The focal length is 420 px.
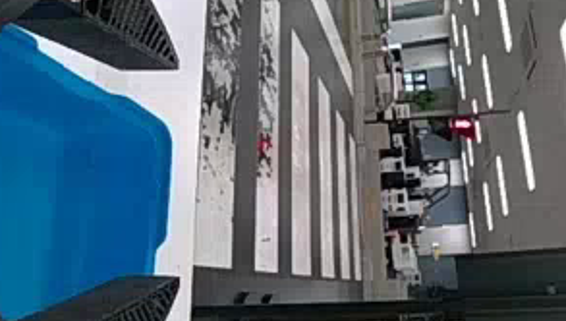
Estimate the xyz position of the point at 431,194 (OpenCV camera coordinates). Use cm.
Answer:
(222.0, 50.4, 605.5)

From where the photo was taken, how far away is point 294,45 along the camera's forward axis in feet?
12.855

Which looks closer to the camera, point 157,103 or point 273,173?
point 157,103

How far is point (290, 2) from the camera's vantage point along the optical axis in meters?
3.951

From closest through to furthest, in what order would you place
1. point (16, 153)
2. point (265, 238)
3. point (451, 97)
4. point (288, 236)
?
point (16, 153), point (265, 238), point (288, 236), point (451, 97)

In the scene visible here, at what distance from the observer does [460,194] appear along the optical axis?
5982mm

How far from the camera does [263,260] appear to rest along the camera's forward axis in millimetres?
2789

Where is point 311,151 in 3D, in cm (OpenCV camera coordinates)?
(29.5, -8.4, 413.3)

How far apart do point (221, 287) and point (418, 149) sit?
4642mm

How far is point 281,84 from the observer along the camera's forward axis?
11.337 ft

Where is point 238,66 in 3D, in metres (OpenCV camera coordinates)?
(-0.275, -0.597, 2.731)

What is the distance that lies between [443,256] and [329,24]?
12.113 feet

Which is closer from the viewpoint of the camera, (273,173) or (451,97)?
(273,173)

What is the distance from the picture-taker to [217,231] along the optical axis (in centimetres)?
225.5

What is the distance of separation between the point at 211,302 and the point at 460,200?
489.2 cm

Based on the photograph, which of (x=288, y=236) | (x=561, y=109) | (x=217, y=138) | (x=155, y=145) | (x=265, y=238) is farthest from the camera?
(x=561, y=109)

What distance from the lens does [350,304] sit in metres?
1.496

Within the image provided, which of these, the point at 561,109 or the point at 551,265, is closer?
the point at 551,265

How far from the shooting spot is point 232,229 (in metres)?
2.418

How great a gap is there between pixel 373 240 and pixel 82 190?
6.162m

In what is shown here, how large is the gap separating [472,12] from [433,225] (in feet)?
10.232

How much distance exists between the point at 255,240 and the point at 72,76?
2438 mm

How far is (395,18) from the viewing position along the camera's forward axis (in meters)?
6.123
